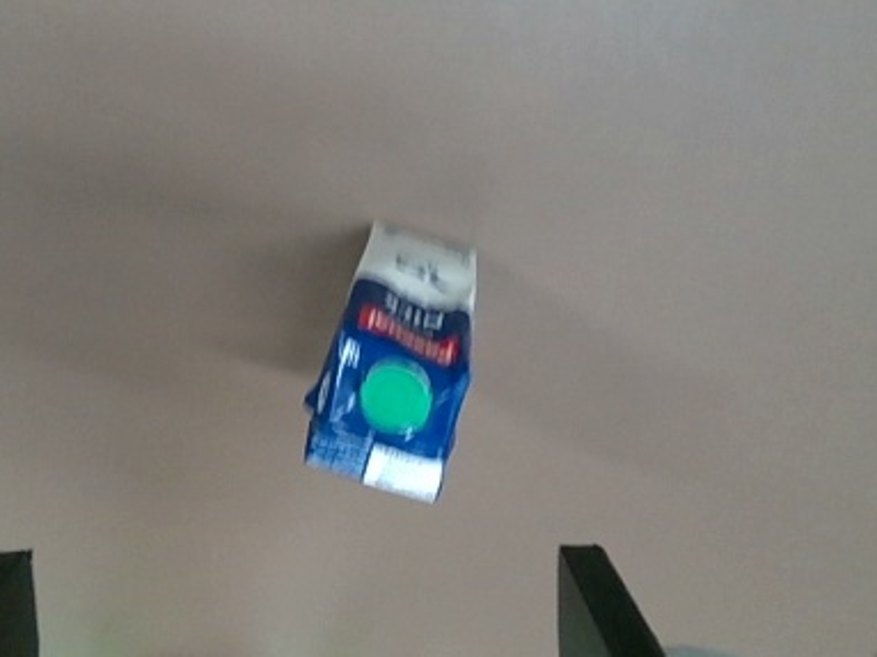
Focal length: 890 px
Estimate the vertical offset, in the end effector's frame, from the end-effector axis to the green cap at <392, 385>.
It's 5.0 cm down.
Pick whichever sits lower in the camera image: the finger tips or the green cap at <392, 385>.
In the camera image, the finger tips appear lower than the green cap at <392, 385>.
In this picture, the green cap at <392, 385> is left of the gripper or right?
Hmm, right.
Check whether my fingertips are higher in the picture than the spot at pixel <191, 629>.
Yes.
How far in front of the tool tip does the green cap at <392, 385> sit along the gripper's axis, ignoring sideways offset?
29.1 cm in the pointing direction.
